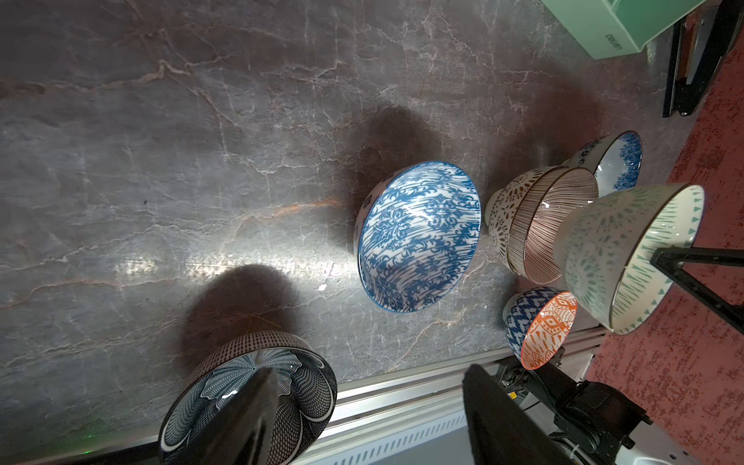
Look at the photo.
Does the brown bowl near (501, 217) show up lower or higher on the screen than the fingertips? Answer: higher
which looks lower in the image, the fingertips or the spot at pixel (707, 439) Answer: the spot at pixel (707, 439)
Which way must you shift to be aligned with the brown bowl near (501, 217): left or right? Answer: right
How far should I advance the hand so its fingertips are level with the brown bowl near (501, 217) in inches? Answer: ~6.9 inches
